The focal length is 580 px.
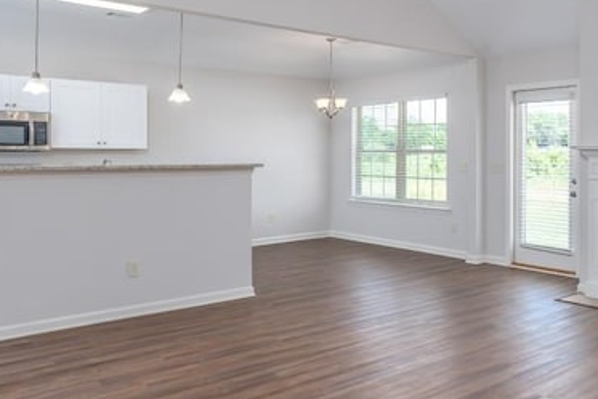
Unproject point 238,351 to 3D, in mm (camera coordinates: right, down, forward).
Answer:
(-400, 1014, 4040)

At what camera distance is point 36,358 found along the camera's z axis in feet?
13.2

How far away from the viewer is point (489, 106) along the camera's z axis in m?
6.94

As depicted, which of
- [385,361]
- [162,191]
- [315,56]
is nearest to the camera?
[385,361]

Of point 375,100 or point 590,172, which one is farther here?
point 375,100

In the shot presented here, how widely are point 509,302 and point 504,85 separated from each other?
2.81 metres

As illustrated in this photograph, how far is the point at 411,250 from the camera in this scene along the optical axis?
8021 millimetres

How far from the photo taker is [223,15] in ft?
14.9

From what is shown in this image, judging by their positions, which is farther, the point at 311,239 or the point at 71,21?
the point at 311,239

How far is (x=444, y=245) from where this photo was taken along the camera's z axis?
7635 mm

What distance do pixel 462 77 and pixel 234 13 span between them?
3.73m

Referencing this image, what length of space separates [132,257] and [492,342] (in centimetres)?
292

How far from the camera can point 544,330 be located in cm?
433

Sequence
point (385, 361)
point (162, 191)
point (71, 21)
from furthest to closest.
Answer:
point (71, 21)
point (162, 191)
point (385, 361)

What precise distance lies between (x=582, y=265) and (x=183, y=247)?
149 inches

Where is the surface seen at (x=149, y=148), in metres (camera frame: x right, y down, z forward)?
(-1.95, -0.69, 7.76)

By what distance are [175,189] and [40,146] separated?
2.32 m

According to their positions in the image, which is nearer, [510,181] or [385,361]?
[385,361]

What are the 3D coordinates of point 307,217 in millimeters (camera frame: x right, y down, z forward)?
(141, 269, 9360)

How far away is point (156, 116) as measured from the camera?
7.77 meters

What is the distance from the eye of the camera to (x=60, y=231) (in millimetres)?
4645

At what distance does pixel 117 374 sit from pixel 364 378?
4.90ft

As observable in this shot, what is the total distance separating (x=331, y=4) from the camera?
5143 millimetres
